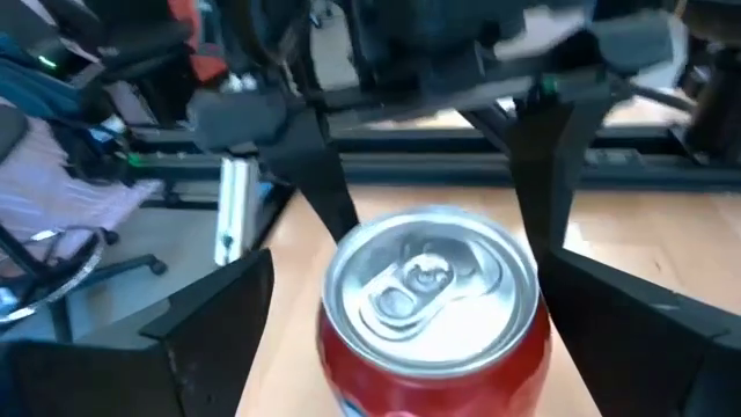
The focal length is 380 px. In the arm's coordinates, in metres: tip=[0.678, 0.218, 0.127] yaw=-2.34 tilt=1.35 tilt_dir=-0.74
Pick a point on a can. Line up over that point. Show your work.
Can: at (431, 313)
Spot straight below the gripper: (405, 271)
Offset right in the image ≈ 0.005 m
Offset up in the image ≈ -0.013 m
Image right, in the arm's axes = (cos(yaw), sin(yaw)) = (cos(-2.34), sin(-2.34)) = (-0.696, -0.718)
Image up, in the arm's axes = (-sin(yaw), cos(yaw)) = (0.718, -0.696)
Move = offset right × image right + offset up × image up = 0.005 × (-0.696, -0.718) + (-0.013) × (0.718, -0.696) = (-0.013, 0.005) m
Target = tip + move = (0.678, 0.218) + (-0.013, 0.005) = (0.665, 0.223) m
Length of the move = √((-0.013)² + 0.005²) = 0.014 m
Already lined up (within 0.02 m)? 0.014 < 0.02, so yes
